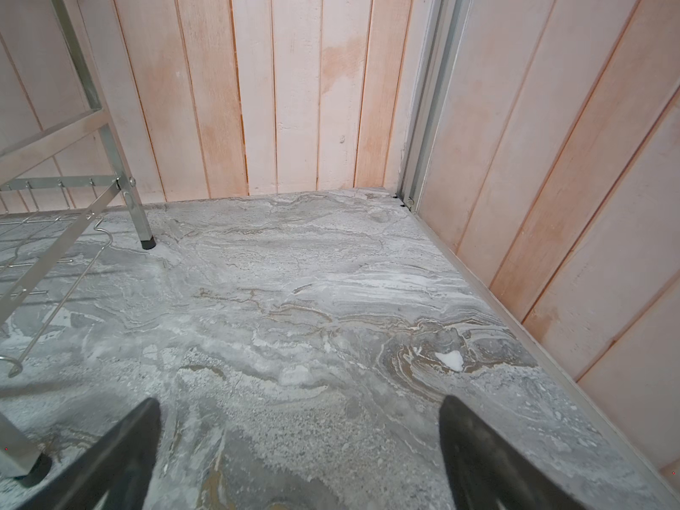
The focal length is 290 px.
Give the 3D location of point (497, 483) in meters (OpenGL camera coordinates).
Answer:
(0.036, -0.051, -0.075)

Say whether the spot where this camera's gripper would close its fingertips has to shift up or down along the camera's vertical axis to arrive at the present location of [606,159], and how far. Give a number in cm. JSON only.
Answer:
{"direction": "up", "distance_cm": 12.4}

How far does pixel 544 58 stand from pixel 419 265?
22.4 cm

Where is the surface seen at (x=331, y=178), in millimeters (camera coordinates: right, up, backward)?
(-20, 126, -501)

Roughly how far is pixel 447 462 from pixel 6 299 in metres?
0.25

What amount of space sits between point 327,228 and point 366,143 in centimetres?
17.8

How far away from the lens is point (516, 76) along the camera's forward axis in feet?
1.11

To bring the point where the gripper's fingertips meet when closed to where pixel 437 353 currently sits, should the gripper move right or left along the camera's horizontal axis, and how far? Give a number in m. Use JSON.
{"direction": "right", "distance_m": 0.096}

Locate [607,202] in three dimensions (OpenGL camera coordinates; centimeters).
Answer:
(22.1, 4.2, -27.7)

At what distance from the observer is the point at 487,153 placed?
0.38 m

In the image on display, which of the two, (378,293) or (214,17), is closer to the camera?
(378,293)

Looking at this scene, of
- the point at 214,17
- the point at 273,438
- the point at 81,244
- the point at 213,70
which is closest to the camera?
the point at 273,438

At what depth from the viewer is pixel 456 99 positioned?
1.384 ft

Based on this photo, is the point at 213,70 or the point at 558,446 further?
the point at 213,70

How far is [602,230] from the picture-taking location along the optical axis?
0.925ft

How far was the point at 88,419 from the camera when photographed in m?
0.18

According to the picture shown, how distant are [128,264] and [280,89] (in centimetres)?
30.6

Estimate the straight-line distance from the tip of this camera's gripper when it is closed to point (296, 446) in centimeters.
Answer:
11.8

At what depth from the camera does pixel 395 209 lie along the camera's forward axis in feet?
1.48

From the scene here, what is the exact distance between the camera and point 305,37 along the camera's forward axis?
0.38 meters

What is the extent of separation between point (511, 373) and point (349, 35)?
419 millimetres

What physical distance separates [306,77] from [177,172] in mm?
243

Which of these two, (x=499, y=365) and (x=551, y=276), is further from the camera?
(x=551, y=276)

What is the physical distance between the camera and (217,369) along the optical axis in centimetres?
22.0

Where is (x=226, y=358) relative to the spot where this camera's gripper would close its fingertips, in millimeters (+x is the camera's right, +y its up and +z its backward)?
(-81, -33, -135)

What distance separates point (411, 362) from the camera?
0.25 metres

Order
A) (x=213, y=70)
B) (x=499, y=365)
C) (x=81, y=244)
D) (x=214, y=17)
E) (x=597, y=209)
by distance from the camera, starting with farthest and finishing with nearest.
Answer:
(x=213, y=70), (x=214, y=17), (x=81, y=244), (x=597, y=209), (x=499, y=365)
